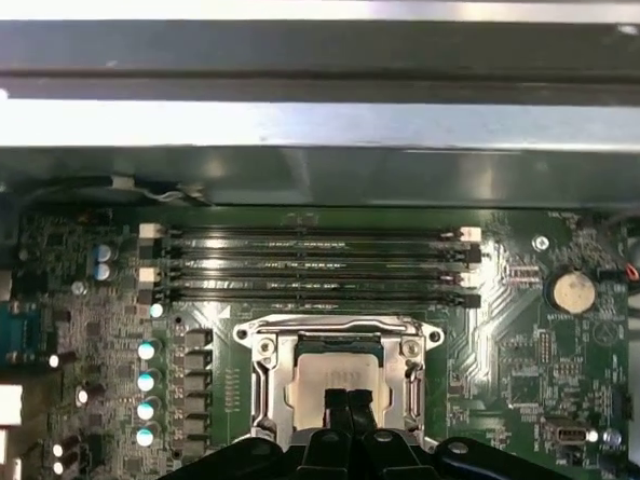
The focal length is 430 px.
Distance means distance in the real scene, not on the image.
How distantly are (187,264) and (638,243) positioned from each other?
9.24 inches

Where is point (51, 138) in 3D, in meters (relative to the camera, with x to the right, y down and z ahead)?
(-0.040, -0.015, 0.063)

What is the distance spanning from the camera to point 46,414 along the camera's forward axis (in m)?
0.207

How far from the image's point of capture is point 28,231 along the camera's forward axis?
21.1cm

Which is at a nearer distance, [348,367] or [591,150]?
[591,150]

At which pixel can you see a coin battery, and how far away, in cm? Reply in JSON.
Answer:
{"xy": [571, 292], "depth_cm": 20.3}

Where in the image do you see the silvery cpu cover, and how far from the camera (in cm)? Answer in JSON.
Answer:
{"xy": [337, 330], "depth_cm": 20.6}

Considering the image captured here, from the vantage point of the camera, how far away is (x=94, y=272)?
20.3 centimetres

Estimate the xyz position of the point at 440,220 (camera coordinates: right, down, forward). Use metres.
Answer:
(0.059, -0.009, 0.209)

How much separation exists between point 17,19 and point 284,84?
1.55 inches

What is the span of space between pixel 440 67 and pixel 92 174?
13.8 cm

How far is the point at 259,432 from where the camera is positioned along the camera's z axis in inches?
7.95

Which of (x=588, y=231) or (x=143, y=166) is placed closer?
(x=143, y=166)

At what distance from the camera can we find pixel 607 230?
8.26 inches

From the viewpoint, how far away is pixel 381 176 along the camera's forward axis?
5.54 inches

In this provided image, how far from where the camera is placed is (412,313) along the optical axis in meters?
0.209

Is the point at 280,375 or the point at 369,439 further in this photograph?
the point at 280,375

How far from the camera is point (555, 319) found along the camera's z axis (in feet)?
0.685
